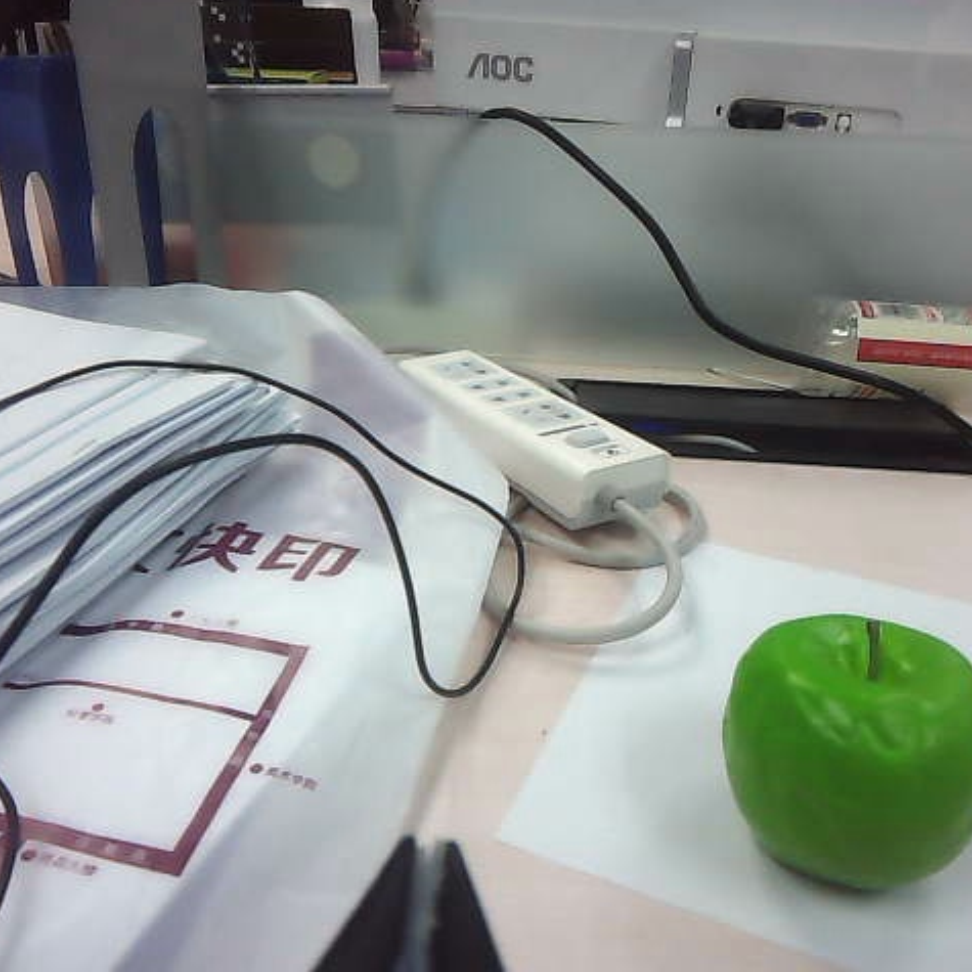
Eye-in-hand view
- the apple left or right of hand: Right
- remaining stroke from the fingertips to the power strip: 32.8 cm
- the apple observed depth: 25.3 cm
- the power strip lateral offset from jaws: Right 3.1 cm
